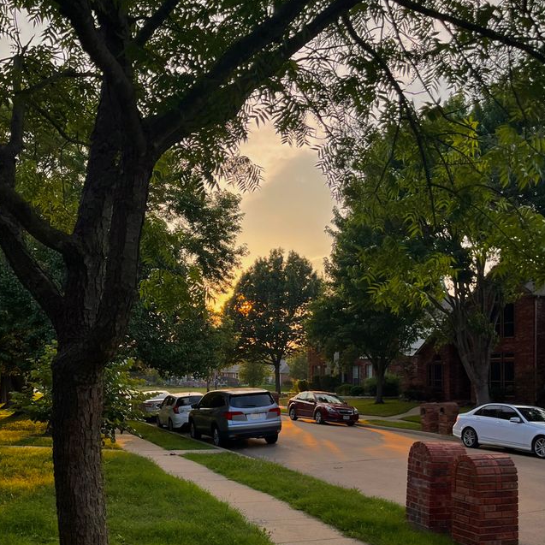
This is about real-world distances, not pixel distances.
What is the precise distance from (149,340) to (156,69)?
859 inches

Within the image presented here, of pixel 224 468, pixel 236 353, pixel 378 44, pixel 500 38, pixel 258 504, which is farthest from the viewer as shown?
pixel 236 353

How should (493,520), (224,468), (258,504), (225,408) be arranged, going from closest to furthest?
(493,520) < (258,504) < (224,468) < (225,408)

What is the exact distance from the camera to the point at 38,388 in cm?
1402

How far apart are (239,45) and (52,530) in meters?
5.69

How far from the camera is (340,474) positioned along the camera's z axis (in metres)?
13.6

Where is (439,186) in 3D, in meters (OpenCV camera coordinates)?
(1.23, -0.63, 4.97)

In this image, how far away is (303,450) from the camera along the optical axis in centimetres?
1803

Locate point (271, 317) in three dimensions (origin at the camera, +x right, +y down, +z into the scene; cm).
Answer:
(-9, 451, 6626)

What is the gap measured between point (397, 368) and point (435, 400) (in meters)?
9.55

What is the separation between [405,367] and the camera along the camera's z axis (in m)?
46.4

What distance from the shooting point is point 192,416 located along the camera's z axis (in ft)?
71.0

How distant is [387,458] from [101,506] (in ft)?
45.2

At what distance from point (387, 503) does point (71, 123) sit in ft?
22.4

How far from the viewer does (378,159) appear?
18.4ft

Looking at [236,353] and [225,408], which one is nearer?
[225,408]

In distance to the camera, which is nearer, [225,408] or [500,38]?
[500,38]

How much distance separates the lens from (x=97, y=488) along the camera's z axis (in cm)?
358

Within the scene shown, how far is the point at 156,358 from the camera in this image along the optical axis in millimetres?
25398

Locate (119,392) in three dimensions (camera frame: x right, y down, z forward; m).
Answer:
(-2.98, 2.33, 12.93)

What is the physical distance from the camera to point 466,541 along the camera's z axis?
7.23 meters

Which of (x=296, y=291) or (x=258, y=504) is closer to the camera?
(x=258, y=504)

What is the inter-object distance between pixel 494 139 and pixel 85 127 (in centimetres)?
1043
